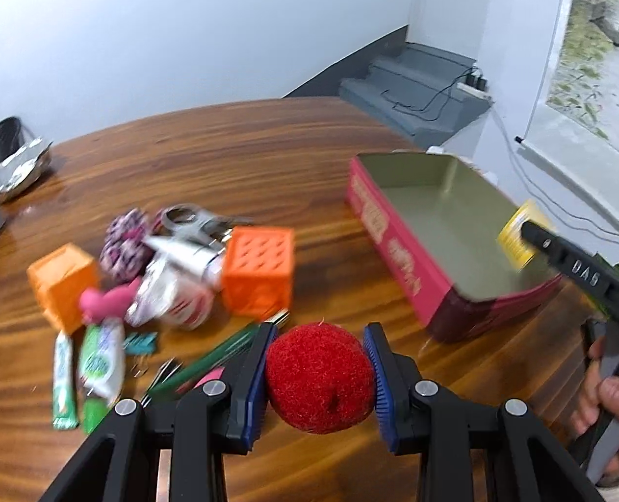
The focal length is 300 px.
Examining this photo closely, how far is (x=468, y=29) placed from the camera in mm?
1148

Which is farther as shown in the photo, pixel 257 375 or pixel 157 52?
pixel 157 52

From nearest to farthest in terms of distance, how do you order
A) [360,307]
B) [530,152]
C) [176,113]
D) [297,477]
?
[297,477]
[360,307]
[176,113]
[530,152]

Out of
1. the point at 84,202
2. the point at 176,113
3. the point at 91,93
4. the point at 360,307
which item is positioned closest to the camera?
the point at 360,307

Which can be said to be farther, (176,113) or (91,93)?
(91,93)

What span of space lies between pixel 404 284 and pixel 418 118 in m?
1.33

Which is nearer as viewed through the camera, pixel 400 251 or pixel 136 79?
pixel 400 251

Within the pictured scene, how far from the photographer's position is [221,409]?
2.78 inches

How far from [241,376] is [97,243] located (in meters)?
0.32

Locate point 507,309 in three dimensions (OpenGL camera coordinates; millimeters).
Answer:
(168, -50, -214)

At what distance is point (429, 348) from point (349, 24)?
6.625ft

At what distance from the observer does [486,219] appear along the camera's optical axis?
36.1 cm

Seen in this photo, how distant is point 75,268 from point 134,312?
0.07 m

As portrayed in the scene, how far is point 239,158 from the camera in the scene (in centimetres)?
45.6

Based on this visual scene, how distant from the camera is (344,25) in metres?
1.53

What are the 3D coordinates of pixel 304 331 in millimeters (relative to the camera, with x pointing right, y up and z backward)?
(-2, -26, -95)

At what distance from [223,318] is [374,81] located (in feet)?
6.57

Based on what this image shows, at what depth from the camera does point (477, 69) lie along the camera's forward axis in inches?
44.99

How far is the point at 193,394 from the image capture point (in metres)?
0.07

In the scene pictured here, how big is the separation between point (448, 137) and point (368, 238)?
122.2 centimetres

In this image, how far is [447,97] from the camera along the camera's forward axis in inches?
47.79

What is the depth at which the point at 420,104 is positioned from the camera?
1.41m

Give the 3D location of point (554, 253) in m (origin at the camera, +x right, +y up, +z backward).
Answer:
(0.165, -0.001, -0.155)
